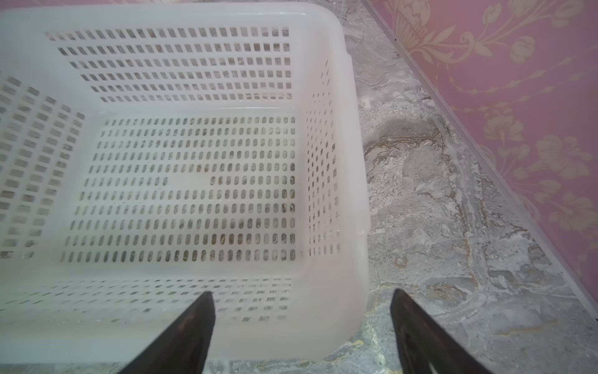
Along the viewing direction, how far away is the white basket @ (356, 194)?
5.6in
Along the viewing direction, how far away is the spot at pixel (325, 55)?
7.8in
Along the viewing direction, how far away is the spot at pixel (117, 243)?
9.2in
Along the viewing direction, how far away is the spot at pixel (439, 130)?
10.9in
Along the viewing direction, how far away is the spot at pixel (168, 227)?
9.4in
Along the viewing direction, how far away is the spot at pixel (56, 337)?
4.6in
